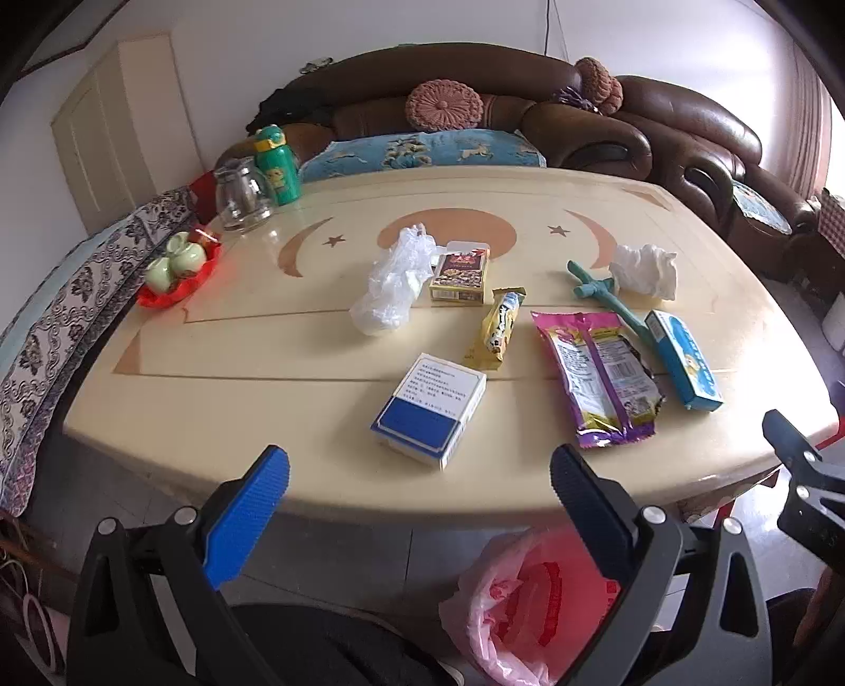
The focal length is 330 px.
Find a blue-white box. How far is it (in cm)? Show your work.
Position in the image: (429, 410)
Endpoints: (395, 388), (466, 426)
Apparent size = √((466 - 395)² + (426 - 388)²) = 81 px
Actual size ≈ 6.4 cm
Distance from the camera = focal length · actual size / apparent size = 330 · 6.4 / 81 = 26.1 cm
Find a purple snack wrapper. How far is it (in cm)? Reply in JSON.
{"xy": [602, 378], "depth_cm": 26.5}
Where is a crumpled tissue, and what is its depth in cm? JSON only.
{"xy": [645, 269], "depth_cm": 32.1}
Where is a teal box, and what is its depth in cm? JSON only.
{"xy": [684, 359], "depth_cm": 22.9}
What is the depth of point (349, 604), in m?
0.51
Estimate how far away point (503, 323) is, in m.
0.29
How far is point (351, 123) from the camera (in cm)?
134.4
